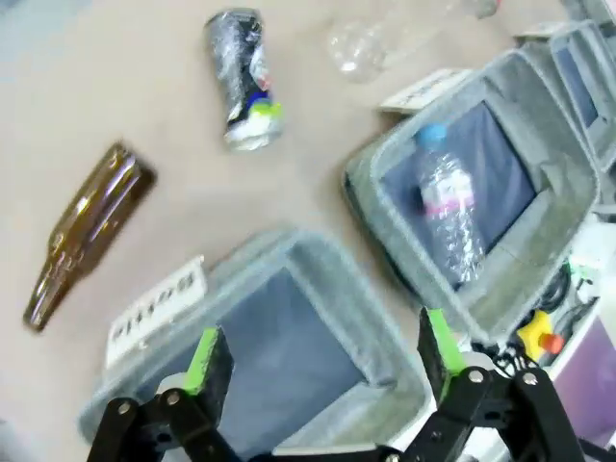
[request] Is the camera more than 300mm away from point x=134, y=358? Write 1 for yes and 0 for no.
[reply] 0
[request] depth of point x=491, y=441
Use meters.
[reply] 0.620m
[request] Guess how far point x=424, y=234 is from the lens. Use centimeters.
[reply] 38.5cm
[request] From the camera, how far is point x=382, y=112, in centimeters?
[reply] 37.6cm
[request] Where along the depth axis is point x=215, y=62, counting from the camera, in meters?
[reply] 0.321m
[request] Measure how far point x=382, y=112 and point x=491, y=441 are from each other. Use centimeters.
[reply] 73.4cm
